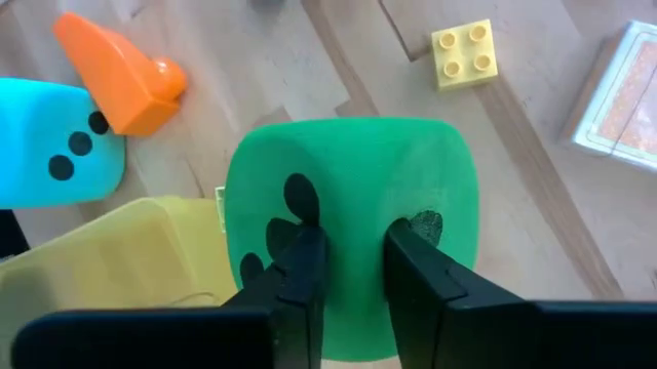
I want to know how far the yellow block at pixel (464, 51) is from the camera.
18.5 centimeters or so.
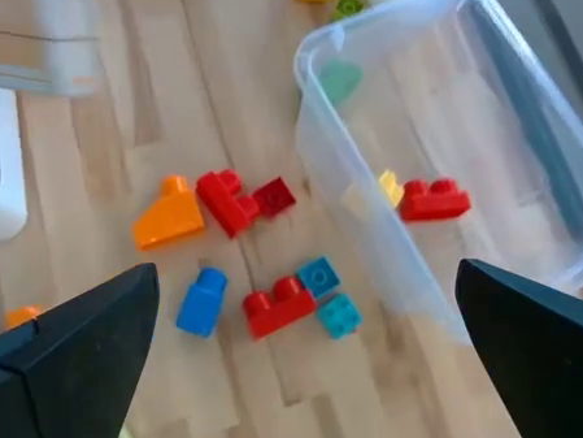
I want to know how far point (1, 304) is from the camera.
37.2 centimeters or so.
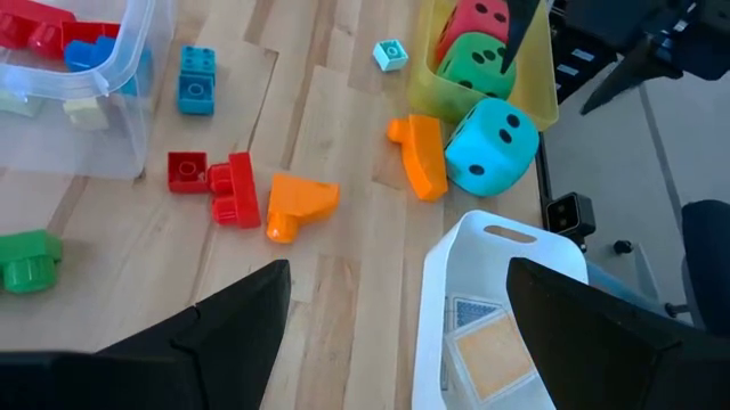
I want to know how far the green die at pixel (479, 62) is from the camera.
42.3 centimeters or so.
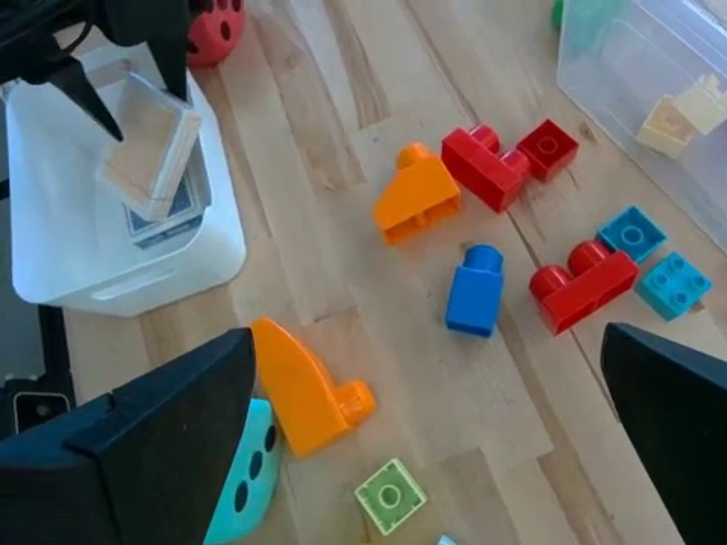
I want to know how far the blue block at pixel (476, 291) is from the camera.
32.1 centimeters or so.
